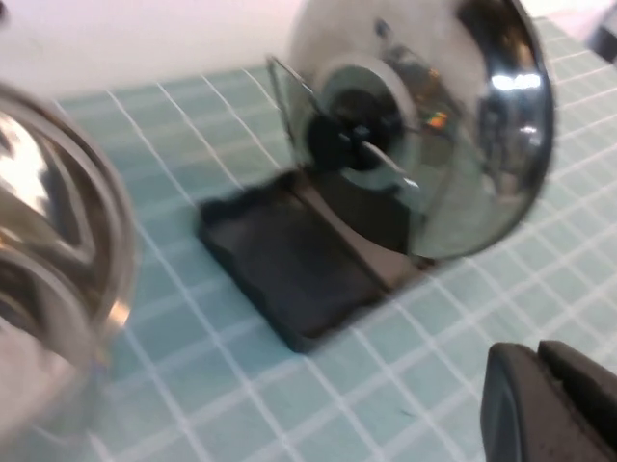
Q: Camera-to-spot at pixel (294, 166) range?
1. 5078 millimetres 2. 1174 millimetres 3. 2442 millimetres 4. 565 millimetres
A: 4.
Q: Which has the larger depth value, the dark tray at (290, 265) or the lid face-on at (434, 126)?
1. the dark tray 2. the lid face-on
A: 1.
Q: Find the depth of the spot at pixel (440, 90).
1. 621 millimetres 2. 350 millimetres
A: 2.
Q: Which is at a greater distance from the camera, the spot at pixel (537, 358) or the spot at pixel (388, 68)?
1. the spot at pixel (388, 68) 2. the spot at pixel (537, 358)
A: 1.
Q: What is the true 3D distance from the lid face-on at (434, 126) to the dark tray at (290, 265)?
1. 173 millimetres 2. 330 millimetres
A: 1.
